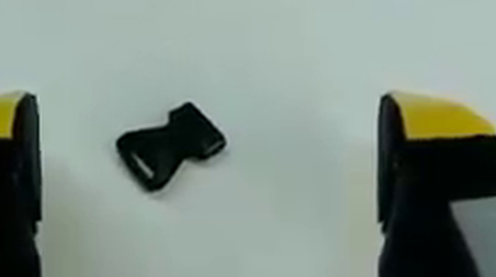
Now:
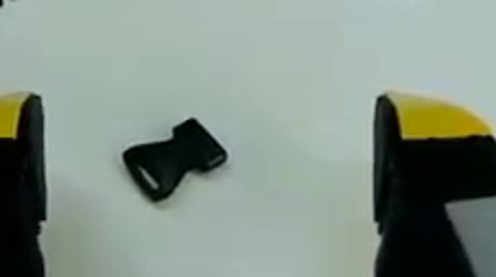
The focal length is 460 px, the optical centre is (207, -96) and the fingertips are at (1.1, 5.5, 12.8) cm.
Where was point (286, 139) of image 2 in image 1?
[285, 124]
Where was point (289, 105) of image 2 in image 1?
[287, 88]
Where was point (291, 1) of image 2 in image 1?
out of view
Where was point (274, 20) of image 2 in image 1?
[270, 1]
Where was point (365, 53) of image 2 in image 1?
[363, 36]
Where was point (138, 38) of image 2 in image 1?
[132, 19]
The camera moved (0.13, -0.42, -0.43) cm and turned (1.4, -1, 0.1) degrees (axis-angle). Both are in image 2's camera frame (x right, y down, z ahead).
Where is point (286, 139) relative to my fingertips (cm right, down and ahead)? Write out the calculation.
Match in image 1: (285, 124)
Lens distortion: too large to triangulate
Estimated depth ~ 13.5 cm
Right of the camera ~ 2.6 cm
Down from the camera ~ 7.7 cm
From the fingertips = (right, down, depth) - fingertips = (2.6, 7.7, 13.5) - (1.1, 5.5, 12.8) = (1.5, 2.2, 0.7) cm
Would the fingertips close on that exact spot? no
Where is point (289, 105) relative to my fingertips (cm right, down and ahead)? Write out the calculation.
Match in image 1: (287, 88)
Lens distortion: too large to triangulate
Estimated depth ~ 14.8 cm
Right of the camera ~ 2.9 cm
Down from the camera ~ 7.0 cm
From the fingertips = (right, down, depth) - fingertips = (2.9, 7.0, 14.8) - (1.1, 5.5, 12.8) = (1.8, 1.5, 2.0) cm
Would the fingertips close on that exact spot? no
